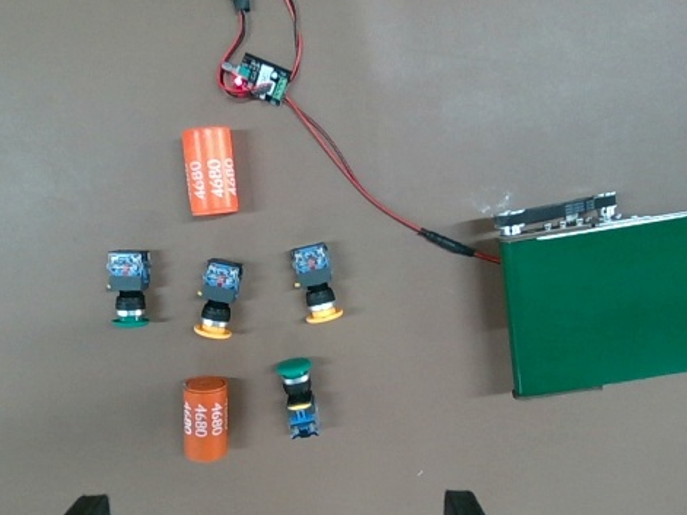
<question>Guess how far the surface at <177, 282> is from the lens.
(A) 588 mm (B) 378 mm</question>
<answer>A</answer>
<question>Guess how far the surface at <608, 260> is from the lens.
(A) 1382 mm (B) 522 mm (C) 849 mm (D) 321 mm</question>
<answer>B</answer>
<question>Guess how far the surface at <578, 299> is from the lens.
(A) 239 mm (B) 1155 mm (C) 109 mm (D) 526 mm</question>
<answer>D</answer>
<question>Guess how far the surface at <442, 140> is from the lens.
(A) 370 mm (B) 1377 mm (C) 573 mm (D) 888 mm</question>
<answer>C</answer>
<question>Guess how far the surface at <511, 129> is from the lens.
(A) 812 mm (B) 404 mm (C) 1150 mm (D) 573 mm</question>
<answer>D</answer>
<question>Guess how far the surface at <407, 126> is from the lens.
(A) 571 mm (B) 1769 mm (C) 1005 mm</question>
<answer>A</answer>
